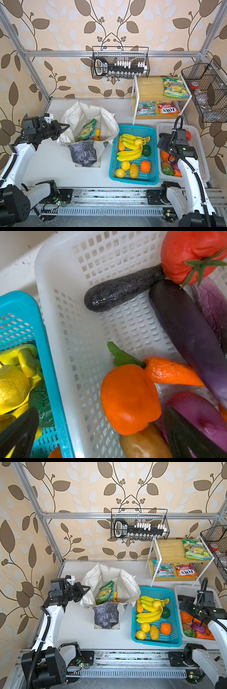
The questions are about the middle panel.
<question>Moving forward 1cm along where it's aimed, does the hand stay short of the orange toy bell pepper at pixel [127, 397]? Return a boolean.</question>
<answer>True</answer>
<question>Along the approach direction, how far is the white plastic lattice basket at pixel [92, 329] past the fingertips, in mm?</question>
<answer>136mm.</answer>
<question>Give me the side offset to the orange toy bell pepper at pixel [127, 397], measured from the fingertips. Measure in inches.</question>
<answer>Right by 1.1in.</answer>
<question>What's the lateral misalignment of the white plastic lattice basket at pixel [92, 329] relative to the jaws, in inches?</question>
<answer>Left by 0.5in.</answer>
